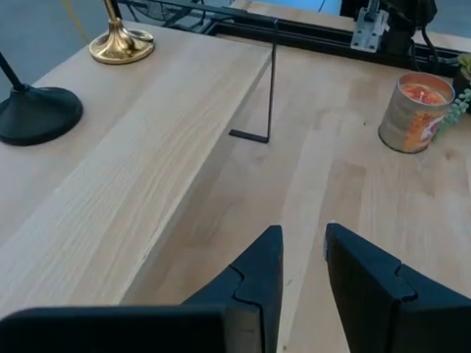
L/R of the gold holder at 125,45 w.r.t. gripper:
left
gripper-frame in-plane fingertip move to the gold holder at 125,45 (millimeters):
166 left, 75 up
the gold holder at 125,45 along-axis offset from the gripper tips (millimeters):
261
